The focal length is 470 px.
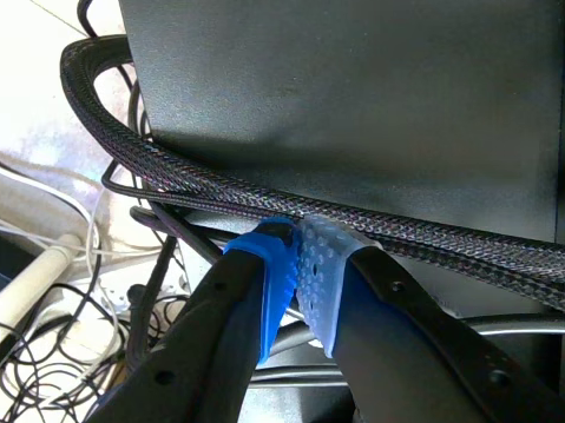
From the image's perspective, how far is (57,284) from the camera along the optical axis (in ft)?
3.479

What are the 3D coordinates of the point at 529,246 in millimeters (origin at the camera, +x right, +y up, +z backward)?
(70, -10, -136)

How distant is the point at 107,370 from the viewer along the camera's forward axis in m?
1.161

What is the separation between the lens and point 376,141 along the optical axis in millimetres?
181

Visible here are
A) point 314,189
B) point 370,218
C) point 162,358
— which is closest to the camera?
point 162,358

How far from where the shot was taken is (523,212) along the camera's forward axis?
19.3 cm

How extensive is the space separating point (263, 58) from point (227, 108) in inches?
0.91

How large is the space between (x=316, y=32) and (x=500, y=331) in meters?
0.145

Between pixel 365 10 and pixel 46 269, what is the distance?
1.013 metres

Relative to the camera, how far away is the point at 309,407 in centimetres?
24.0

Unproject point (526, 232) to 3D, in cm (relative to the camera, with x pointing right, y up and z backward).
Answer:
(10.1, -0.9, -19.7)

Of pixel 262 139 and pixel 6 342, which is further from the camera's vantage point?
pixel 6 342

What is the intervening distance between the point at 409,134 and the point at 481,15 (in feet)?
0.154

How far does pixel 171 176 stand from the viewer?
0.162 meters

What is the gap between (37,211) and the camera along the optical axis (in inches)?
39.80

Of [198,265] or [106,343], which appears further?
[106,343]

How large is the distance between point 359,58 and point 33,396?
1.294 meters

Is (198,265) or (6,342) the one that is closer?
(198,265)

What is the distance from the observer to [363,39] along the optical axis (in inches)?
6.59

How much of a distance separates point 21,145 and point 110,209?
8.82 inches

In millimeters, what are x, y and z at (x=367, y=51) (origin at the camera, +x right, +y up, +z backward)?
(30, 58, -169)

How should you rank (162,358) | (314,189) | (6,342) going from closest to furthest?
(162,358) < (314,189) < (6,342)

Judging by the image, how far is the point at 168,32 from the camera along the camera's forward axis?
16.6 cm
